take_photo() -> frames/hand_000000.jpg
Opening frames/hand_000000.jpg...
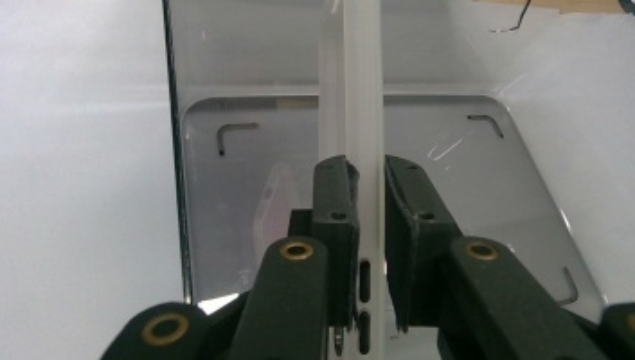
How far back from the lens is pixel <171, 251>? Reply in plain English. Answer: The depth is 6.9 inches.
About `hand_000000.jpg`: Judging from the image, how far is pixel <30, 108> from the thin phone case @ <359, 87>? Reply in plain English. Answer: 6.8 inches
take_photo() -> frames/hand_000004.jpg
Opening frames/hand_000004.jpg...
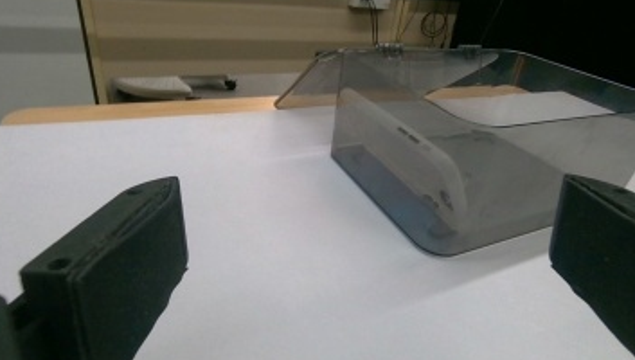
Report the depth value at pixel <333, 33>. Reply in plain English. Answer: Its depth is about 60.7 inches.
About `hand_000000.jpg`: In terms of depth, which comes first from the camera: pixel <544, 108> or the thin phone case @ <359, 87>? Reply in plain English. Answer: The thin phone case @ <359, 87>, I think.
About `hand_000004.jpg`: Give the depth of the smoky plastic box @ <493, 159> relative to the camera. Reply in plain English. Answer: I'd say 9.0 inches.
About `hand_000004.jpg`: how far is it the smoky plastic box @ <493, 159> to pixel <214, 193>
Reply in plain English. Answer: Straight line: 7.8 inches.
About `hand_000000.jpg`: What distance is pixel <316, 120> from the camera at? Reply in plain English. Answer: That's 9.0 inches.
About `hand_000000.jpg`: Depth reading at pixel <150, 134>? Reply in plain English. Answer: Close to 7.8 inches.
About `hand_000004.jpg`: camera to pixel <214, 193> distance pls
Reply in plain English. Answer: I'd estimate 11.8 inches.
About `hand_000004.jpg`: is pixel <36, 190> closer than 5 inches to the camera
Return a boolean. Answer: False
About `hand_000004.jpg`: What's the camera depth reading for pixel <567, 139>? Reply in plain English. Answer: I'd estimate 9.9 inches.
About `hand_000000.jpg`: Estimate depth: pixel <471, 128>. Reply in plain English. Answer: Estimated at 10.2 inches.
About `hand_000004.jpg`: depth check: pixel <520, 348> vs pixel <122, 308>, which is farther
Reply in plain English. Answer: My answer is pixel <520, 348>.
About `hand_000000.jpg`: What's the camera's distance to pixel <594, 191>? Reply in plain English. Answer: That's 8.9 inches.
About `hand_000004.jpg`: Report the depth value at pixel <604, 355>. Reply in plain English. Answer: Depth: 8.3 inches.
